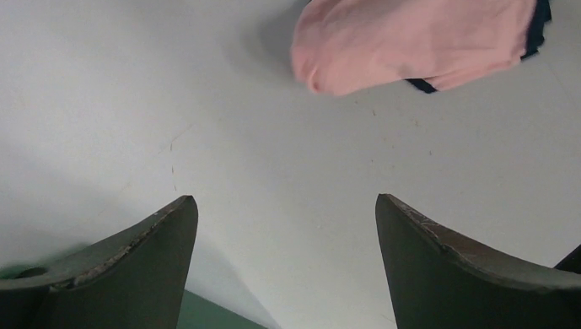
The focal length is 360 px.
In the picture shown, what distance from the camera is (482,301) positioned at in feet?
0.224

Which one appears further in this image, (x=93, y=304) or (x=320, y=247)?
(x=320, y=247)

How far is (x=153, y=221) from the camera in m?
0.112

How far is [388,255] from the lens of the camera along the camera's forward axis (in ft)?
0.435

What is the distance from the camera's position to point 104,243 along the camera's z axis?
0.096 meters

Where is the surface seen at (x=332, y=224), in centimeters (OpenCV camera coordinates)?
(3.7, 5.3, 32.1)

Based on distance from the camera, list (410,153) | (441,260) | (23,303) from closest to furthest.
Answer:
(23,303) → (441,260) → (410,153)

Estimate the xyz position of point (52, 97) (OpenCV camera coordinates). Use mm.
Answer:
(-199, -56, 300)

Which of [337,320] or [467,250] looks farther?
[337,320]

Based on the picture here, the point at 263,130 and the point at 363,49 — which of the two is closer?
the point at 363,49

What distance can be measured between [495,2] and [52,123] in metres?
0.377

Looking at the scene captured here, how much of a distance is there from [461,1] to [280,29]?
0.148 metres

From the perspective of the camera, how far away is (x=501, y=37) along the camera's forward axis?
0.296 m

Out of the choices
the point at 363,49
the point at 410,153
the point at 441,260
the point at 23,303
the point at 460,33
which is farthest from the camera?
the point at 410,153

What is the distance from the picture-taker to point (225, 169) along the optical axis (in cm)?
31.2

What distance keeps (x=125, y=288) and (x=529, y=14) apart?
348mm

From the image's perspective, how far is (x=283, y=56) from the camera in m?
0.310

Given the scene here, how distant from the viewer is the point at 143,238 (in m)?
0.097

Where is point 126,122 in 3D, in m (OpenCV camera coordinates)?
(-0.138, -0.035, 0.305)

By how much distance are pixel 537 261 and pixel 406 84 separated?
20.4 centimetres

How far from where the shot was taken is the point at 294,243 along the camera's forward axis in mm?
320

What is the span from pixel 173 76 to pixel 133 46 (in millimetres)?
41

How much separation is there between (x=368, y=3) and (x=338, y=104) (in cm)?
8.4
